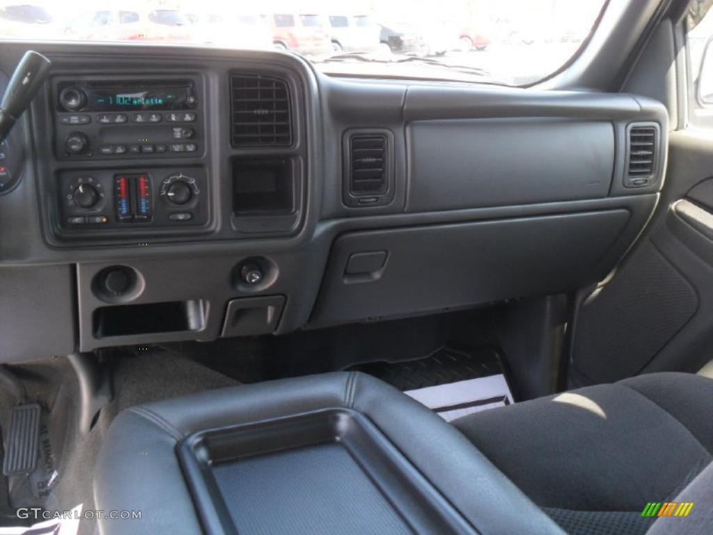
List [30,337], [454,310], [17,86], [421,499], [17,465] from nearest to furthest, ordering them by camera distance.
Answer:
[421,499]
[17,86]
[30,337]
[17,465]
[454,310]

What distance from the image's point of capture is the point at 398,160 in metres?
1.88

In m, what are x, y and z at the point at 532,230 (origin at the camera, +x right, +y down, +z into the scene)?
(0.52, -0.11, 2.15)

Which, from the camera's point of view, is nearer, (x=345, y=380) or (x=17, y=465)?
(x=345, y=380)

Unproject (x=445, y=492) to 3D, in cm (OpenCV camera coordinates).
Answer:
(14, 36, 117)

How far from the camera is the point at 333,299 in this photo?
2.07 meters

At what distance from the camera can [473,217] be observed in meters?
2.03

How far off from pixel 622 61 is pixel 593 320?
862mm

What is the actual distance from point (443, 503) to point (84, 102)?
43.1 inches

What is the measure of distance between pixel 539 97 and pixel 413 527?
134 cm

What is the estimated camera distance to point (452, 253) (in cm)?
210

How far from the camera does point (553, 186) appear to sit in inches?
82.4

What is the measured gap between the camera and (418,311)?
2215 millimetres

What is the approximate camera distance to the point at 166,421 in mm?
1352

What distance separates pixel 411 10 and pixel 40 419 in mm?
1622

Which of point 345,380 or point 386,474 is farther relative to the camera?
point 345,380

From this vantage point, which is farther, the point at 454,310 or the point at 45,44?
the point at 454,310

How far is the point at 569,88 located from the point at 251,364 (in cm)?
137

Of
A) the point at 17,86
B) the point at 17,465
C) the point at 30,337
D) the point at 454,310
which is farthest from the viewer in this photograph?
the point at 454,310

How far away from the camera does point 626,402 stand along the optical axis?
1.54 meters

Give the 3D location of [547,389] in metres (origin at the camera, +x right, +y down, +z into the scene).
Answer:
(0.69, 0.44, 2.63)

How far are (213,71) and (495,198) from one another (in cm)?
85

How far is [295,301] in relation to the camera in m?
1.92
